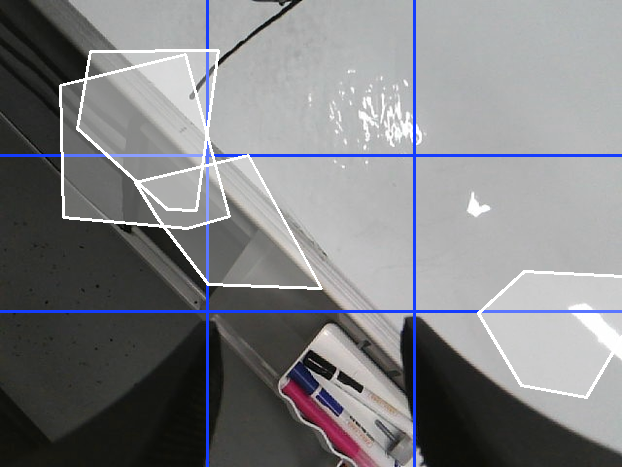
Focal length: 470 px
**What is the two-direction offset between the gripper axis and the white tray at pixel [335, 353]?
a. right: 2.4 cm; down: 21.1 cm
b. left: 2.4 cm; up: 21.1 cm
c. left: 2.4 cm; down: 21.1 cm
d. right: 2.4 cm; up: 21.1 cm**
a

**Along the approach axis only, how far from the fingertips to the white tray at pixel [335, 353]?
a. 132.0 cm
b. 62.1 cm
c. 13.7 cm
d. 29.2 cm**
d

